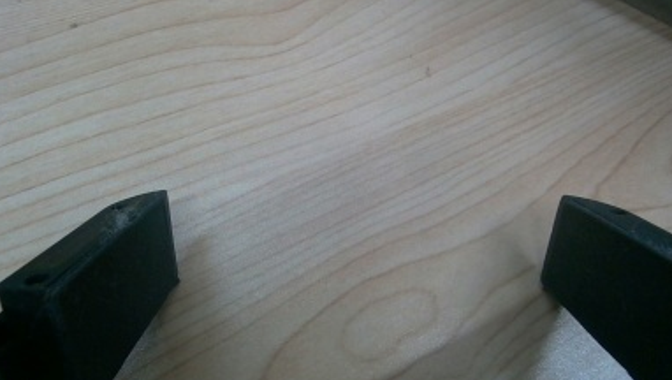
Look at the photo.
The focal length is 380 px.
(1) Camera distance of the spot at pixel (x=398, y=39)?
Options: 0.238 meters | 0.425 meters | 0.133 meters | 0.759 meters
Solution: 0.133 meters
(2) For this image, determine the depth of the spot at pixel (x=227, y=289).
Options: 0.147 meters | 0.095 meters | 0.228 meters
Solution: 0.095 meters
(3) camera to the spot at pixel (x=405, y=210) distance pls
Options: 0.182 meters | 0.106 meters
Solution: 0.106 meters
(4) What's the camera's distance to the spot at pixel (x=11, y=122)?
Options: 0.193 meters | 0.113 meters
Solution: 0.113 meters
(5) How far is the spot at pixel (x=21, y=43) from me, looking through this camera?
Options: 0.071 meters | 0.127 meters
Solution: 0.127 meters
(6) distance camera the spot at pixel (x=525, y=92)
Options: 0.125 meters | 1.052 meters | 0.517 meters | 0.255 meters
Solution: 0.125 meters
